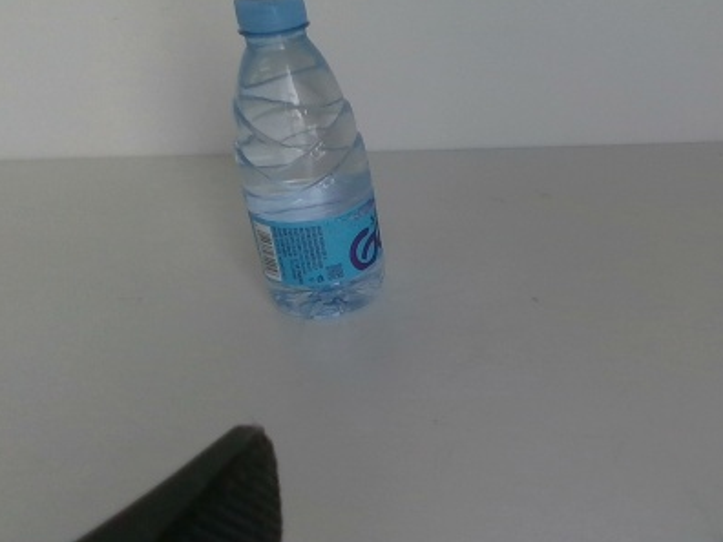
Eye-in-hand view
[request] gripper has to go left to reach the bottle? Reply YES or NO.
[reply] YES
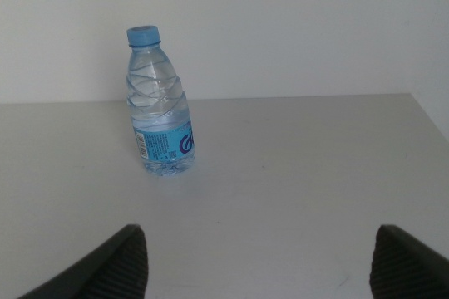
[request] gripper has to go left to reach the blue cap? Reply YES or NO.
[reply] YES
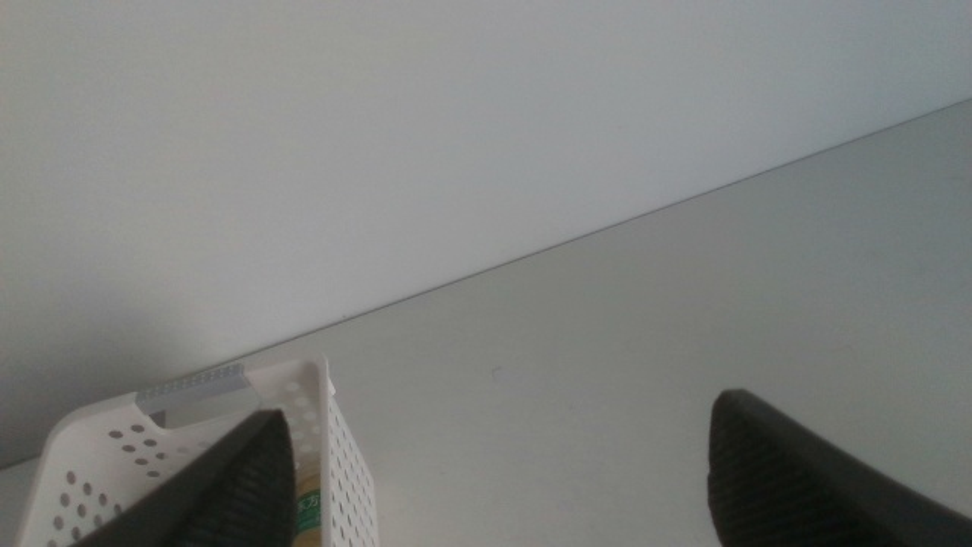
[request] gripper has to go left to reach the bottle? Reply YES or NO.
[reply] YES
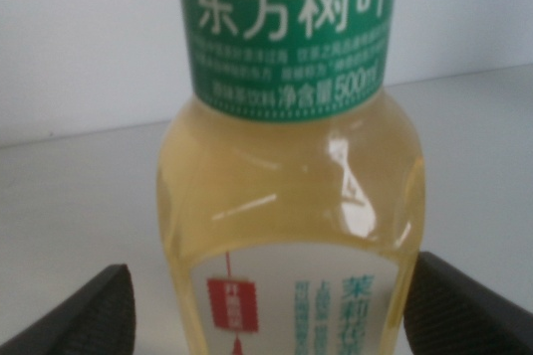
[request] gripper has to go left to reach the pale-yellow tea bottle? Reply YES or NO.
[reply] NO
